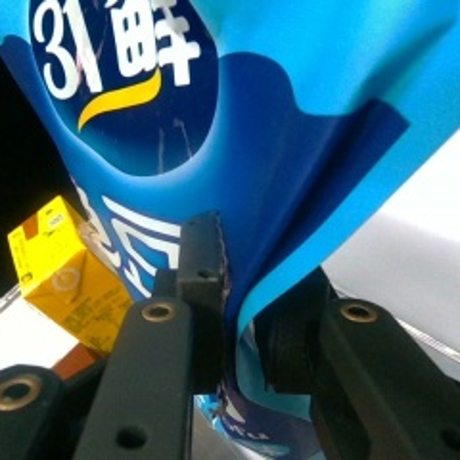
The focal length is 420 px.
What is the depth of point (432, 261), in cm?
24.5
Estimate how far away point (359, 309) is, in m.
0.07
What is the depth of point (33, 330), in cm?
36.1
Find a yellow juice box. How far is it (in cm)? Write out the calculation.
Position in the image: (73, 288)
Endpoints: (34, 305), (102, 262)
Apparent size = sqrt((102 - 34)**2 + (305 - 262)**2) = 80 px
Actual size ~ 4.0 cm
Distance = focal length * actual size / apparent size = 420 * 4.0 / 80 = 21.0 cm
